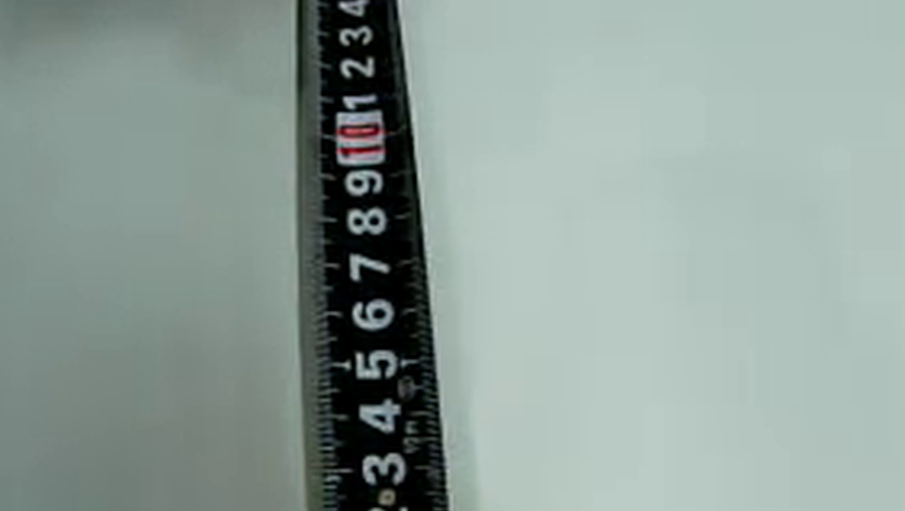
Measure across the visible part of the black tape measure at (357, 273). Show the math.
Physical size ≈ 2.0 cm
Edge pixels: (317, 277), (426, 268)
Size in pixels = sqrt((426 - 317)^2 + (277 - 268)^2) = 109 px
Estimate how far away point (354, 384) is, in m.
0.119
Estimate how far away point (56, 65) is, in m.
0.173
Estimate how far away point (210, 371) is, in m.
0.143
